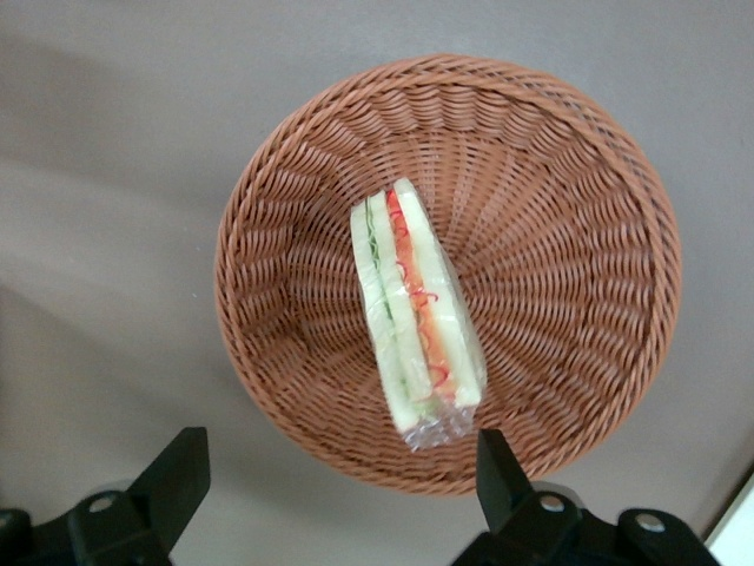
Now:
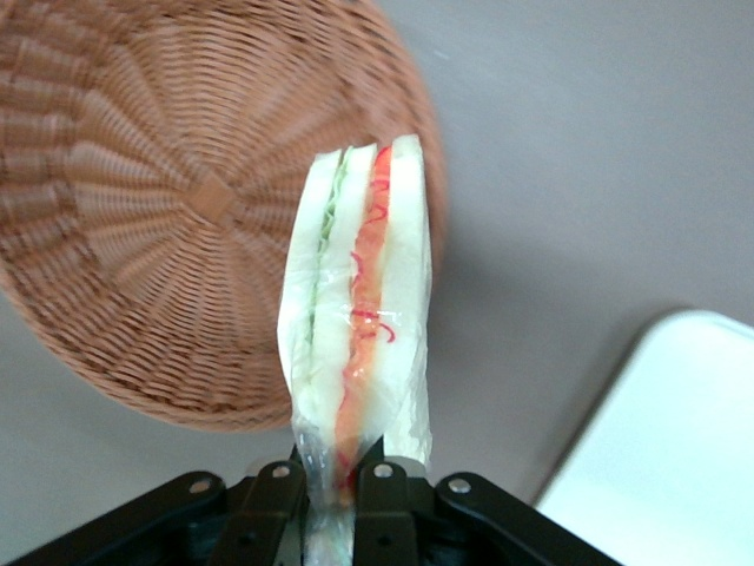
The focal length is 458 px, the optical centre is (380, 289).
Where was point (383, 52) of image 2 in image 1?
[638, 174]
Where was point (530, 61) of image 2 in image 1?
[726, 153]
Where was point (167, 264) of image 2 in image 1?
hidden
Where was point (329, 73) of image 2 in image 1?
[548, 177]
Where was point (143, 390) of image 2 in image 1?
[377, 466]
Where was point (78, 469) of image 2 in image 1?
[272, 531]
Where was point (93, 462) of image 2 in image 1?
[288, 524]
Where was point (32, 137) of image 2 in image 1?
[270, 249]
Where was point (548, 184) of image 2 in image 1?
[737, 255]
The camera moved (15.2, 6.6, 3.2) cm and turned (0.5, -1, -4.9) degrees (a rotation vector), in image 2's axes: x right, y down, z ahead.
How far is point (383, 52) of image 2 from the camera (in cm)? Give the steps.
In image 1: (638, 174)
Lens distortion: small
Without the rotation = (638, 174) rotated by (-0.5, 1, 4.9) degrees = (657, 200)
Parallax in x = 657 - 383 = 274 px
Pixels from centre = 657 - 380 = 277 px
Depth = (focal length · move right - pixels from centre · move ahead) / parallax = (458 · 15.2 - 277 · 3.2) / 274 = (6961.6 - 886.4) / 274 = 6075.2 / 274 = 22.2 cm
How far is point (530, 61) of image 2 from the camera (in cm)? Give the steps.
In image 1: (726, 153)
Lens distortion: small
Without the rotation = (726, 153) rotated by (-0.5, 1, 4.9) degrees = (748, 186)
Parallax in x = 748 - 530 = 218 px
Pixels from centre = 748 - 380 = 368 px
Depth = (focal length · move right - pixels from centre · move ahead) / parallax = (458 · 15.2 - 368 · 3.2) / 218 = (6961.6 - 1177.6) / 218 = 5784 / 218 = 26.5 cm
